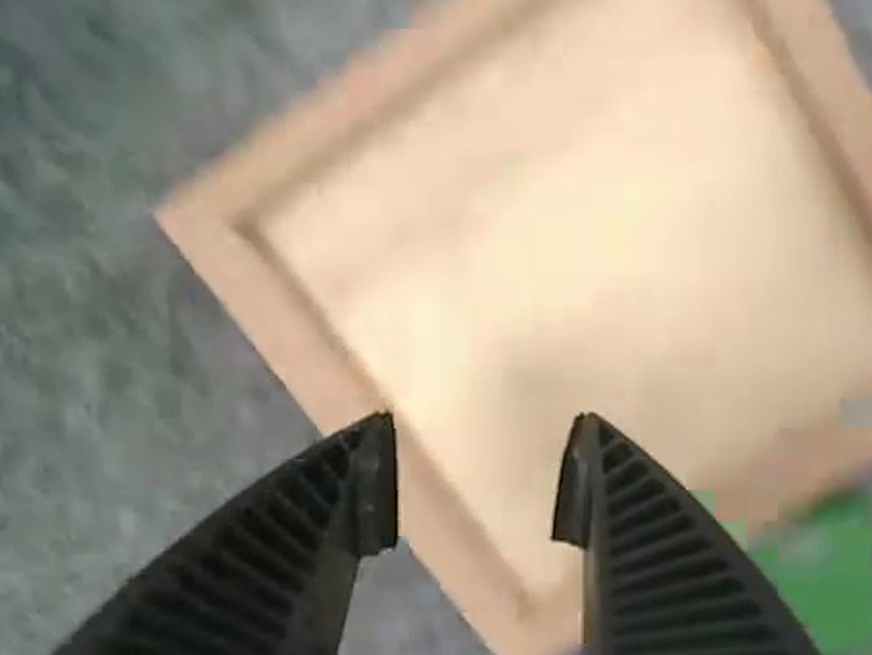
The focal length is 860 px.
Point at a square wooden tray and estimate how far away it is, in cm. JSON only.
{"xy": [617, 191], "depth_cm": 17.7}
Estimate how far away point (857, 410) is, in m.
0.19
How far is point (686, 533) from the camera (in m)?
0.10
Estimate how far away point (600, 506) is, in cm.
10.9
